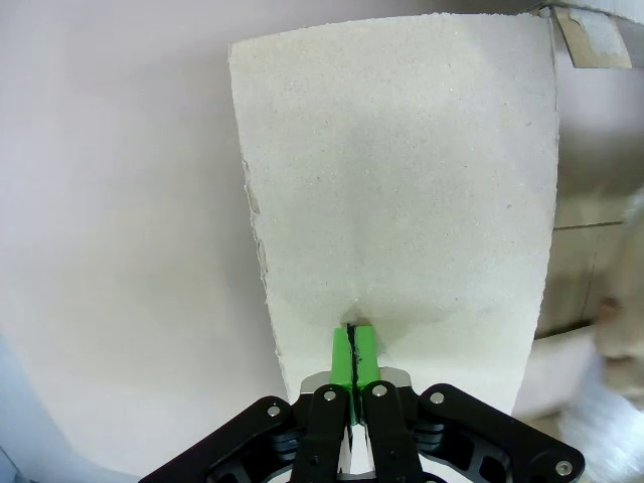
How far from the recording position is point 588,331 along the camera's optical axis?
265mm

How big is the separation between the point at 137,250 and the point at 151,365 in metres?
0.114

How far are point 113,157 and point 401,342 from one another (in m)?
0.219

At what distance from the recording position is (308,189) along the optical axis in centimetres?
12.5

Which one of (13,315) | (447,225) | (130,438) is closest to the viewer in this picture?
(447,225)

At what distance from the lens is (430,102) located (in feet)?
0.353

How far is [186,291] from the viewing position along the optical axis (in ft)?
0.853

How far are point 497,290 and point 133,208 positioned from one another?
23.2cm

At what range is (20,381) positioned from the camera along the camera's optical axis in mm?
327

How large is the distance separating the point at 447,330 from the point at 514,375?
0.046 metres

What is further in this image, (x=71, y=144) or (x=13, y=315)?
(x=13, y=315)

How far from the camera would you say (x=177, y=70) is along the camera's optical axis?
0.199m

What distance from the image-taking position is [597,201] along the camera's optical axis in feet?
0.720

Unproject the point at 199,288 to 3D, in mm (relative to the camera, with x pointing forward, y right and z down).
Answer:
(258, -88, 32)

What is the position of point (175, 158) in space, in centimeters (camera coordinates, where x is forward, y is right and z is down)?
(22.1, -9.4, -5.7)

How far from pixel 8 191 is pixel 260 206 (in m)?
0.272

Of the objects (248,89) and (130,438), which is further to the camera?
(130,438)

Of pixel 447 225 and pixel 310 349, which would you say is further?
pixel 310 349

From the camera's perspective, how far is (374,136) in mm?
115

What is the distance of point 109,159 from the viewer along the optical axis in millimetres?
222

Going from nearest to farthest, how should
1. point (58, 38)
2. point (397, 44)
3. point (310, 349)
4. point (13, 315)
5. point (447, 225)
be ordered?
point (397, 44), point (447, 225), point (310, 349), point (58, 38), point (13, 315)

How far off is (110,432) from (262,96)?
0.422 m

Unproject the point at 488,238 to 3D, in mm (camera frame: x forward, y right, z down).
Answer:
(122, 61, -2)
